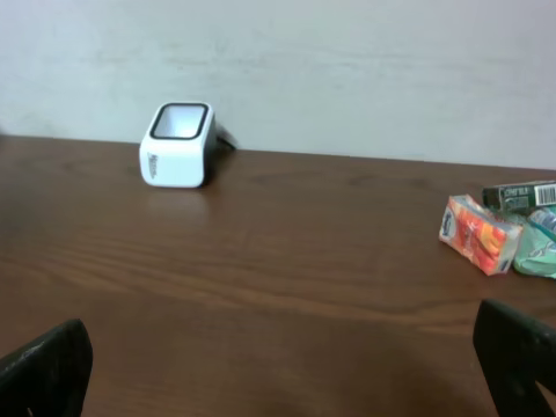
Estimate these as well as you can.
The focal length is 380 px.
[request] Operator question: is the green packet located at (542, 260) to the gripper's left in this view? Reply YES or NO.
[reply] NO
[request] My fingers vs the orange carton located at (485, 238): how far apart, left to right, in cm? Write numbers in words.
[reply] right by twenty centimetres
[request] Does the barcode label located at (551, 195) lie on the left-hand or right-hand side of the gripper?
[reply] right
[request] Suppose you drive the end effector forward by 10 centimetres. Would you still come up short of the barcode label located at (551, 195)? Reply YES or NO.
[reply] YES
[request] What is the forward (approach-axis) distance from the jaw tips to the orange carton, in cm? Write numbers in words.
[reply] twenty-three centimetres
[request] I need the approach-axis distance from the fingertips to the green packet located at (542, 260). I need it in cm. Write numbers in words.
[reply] twenty-two centimetres
